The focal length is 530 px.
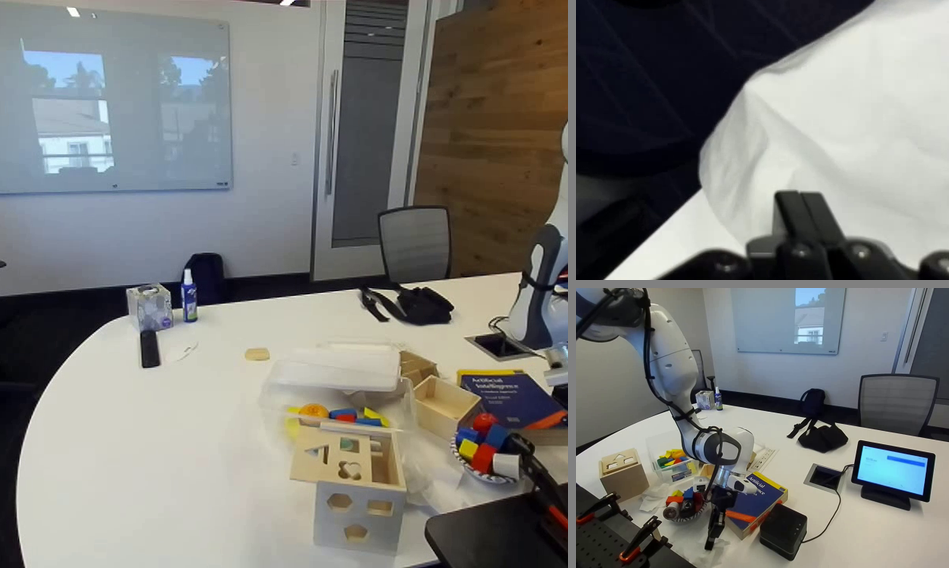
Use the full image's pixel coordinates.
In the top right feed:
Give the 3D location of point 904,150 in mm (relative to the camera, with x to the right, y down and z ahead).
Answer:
(54, 4, 213)

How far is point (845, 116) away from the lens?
211 millimetres

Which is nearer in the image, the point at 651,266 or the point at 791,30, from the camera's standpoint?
the point at 651,266

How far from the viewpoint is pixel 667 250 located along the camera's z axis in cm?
25.5

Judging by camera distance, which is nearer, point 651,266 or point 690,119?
point 651,266

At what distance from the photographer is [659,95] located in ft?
4.076

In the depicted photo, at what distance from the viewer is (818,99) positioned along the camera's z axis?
21.1 centimetres

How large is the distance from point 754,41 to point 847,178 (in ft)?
3.272

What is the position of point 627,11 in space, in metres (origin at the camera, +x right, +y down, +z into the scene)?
(-0.345, -0.325, 1.344)

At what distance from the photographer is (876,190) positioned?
0.213 m

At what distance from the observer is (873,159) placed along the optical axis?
0.212m

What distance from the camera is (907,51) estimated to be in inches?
8.31

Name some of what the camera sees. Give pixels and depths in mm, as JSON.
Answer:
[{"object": "white cloth", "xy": [929, 87], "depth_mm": 211}]

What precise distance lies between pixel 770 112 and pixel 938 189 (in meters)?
0.071

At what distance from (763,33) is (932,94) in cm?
99.0

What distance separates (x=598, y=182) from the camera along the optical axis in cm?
43.8

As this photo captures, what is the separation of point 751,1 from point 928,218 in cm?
105.2

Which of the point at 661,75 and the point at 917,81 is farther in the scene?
the point at 661,75
